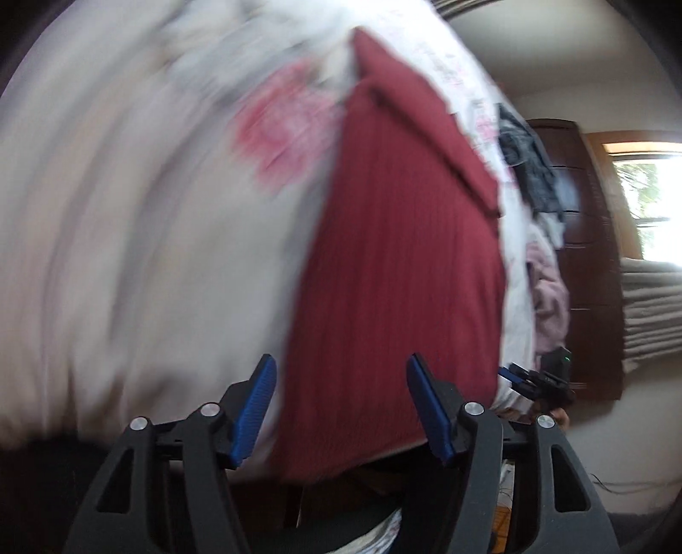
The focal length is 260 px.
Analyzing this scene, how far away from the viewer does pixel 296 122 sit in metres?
0.16

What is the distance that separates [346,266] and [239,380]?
0.10 metres

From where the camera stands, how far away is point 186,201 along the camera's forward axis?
0.11 m

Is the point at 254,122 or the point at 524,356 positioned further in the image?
the point at 524,356

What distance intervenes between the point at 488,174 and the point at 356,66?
1.431ft

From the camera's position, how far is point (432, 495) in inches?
12.48

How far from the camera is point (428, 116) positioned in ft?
1.01

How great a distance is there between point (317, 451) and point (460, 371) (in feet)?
0.75

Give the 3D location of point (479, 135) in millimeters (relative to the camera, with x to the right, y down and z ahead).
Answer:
(381, -426, 559)

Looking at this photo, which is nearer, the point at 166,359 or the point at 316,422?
the point at 166,359

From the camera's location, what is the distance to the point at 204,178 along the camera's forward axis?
4.62 inches

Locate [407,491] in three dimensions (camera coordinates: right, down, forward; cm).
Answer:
(11.8, 35.9, 35.4)

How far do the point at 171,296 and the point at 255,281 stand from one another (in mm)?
49

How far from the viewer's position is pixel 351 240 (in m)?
0.18

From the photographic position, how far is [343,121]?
193 millimetres

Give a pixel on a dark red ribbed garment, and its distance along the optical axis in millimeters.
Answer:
(397, 264), 219 millimeters

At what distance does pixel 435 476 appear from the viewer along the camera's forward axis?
344mm

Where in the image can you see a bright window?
[652, 205]

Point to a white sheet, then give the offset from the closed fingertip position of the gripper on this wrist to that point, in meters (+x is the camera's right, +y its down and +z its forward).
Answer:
(128, 256), offset (-0.100, -0.051, -0.038)
